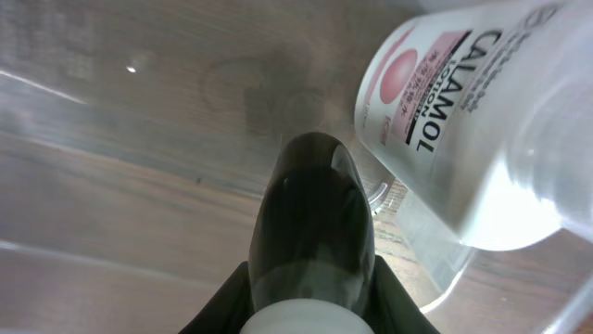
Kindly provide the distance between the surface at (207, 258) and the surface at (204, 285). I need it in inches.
0.9 in.
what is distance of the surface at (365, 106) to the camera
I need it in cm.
14.0 cm.
